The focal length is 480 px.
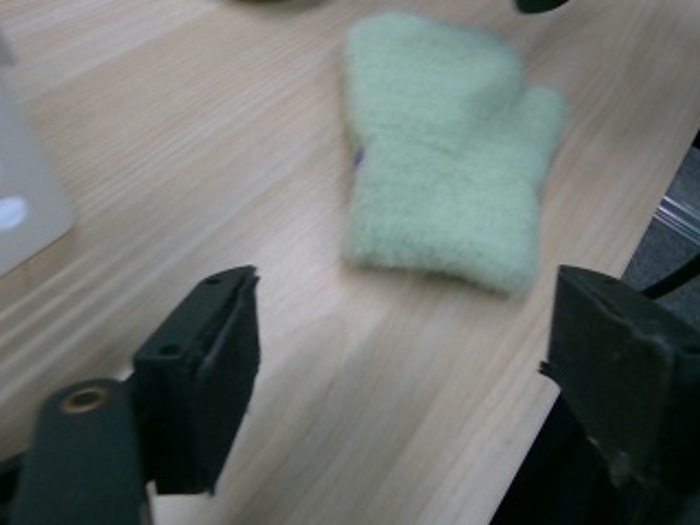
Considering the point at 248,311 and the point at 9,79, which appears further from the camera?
the point at 9,79

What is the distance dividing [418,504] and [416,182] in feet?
0.288

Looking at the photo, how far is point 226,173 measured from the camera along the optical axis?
0.518 feet

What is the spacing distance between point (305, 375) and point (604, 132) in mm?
163

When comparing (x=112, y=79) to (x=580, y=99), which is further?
(x=580, y=99)

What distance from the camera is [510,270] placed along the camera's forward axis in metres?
0.137

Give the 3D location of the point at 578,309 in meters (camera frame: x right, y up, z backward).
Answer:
(0.042, -0.009, -0.086)

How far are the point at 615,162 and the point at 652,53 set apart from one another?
9.0 cm

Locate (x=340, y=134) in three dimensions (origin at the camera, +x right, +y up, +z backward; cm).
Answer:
(-0.4, 4.7, -17.5)

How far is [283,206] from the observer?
15.5 centimetres

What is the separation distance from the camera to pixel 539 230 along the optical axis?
0.166 metres

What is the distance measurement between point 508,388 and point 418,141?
0.079m

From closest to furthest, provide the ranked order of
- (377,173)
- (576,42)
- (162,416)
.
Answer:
1. (162,416)
2. (377,173)
3. (576,42)

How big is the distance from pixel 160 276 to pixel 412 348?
0.075m

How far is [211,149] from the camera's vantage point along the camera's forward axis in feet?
0.531

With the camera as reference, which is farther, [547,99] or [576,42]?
[576,42]

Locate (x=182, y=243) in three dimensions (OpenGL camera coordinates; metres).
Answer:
(-0.050, 0.006, -0.143)

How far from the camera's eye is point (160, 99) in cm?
16.9

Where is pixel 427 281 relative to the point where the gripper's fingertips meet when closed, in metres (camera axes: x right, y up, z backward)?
(0.011, 0.002, -0.036)

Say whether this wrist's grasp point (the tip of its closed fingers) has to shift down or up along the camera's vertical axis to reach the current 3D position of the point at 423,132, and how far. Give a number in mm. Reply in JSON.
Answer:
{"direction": "up", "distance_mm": 48}

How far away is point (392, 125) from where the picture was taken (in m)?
0.148

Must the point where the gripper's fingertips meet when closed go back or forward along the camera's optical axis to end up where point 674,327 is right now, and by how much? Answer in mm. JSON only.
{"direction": "back", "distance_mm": 43}

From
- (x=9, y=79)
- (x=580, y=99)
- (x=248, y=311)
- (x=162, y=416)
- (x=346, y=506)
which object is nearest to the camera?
(x=162, y=416)

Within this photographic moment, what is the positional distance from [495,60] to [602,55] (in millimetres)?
93

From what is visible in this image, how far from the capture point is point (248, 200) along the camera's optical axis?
0.505 feet

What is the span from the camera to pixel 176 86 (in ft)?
0.570

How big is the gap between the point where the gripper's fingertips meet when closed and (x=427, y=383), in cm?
3.4
